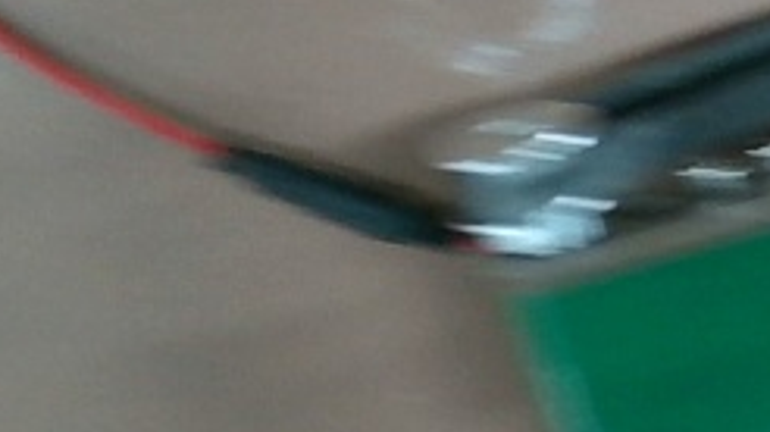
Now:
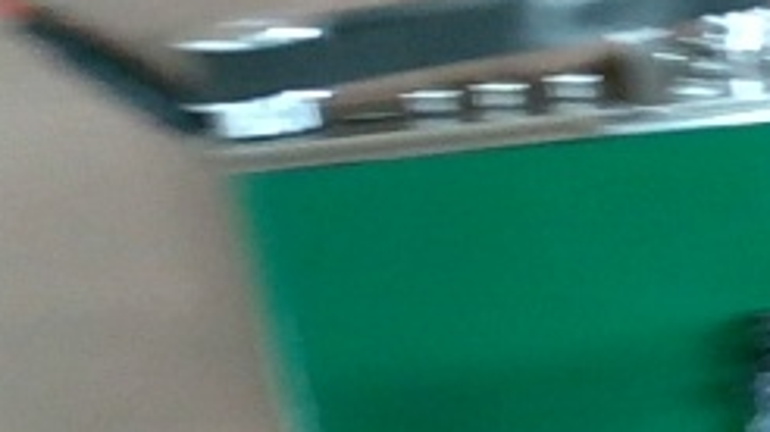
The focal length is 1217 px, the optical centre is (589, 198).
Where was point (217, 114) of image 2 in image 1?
[495, 234]
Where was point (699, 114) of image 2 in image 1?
out of view
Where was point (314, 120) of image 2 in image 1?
[598, 224]
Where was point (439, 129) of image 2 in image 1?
[736, 214]
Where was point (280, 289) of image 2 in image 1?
[581, 403]
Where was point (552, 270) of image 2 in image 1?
out of view
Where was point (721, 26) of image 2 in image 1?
out of view
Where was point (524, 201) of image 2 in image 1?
out of view
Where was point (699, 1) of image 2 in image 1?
out of view
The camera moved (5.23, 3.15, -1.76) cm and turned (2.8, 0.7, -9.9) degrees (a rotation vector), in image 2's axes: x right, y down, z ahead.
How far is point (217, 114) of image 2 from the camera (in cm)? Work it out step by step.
Match in image 1: (495, 234)
Lens distortion: small
Corrected for the turn = (495, 234) rotated by (-2.8, -0.7, 9.9) degrees = (470, 275)
Disparity in x = 470 − 217 = 253 px
Pixels from centre = 470 − 589 = -119 px
Depth = (focal length × move right − pixels from centre × move ahead) / disparity = (1217 × 5.23 − (-119) × (-1.76)) / 253 = (6364.91 − 209.44) / 253 = 6155.47 / 253 = 24.3 cm
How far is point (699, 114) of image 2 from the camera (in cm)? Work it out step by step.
Match in image 1: out of view, so can't triangulate
Depth by eye ≈ 24.2 cm
